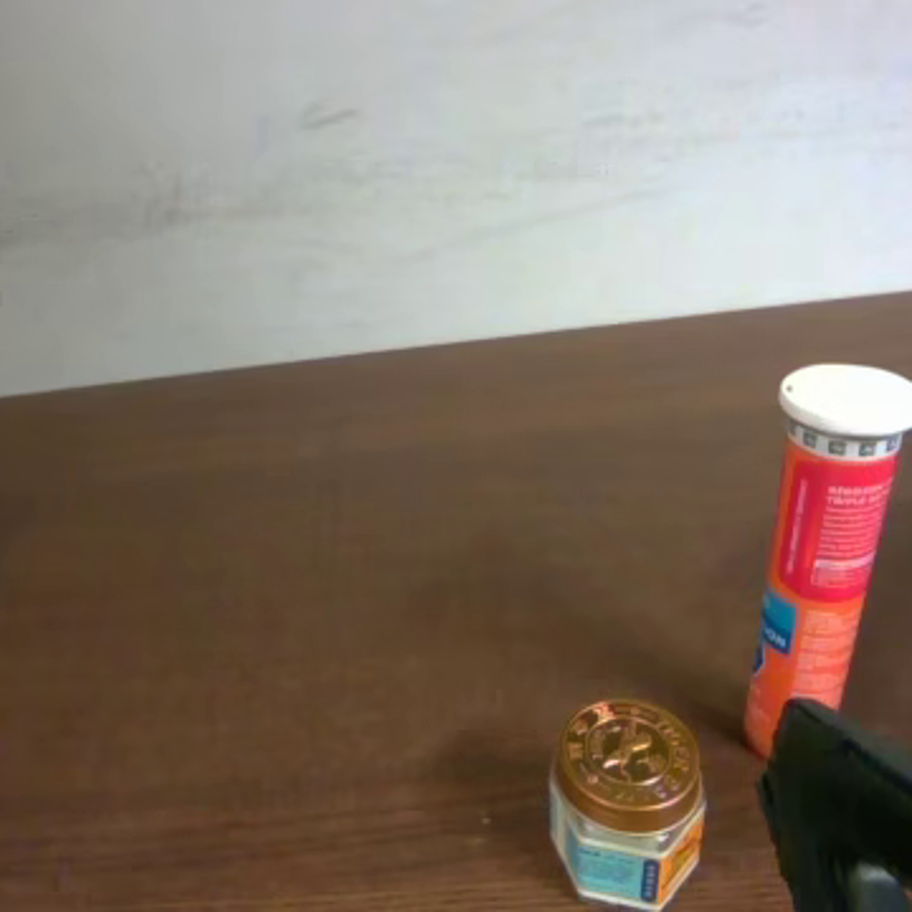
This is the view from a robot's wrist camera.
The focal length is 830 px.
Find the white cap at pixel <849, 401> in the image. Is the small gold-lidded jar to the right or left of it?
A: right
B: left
B: left
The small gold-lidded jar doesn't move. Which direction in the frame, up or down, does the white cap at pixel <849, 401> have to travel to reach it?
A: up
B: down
B: down
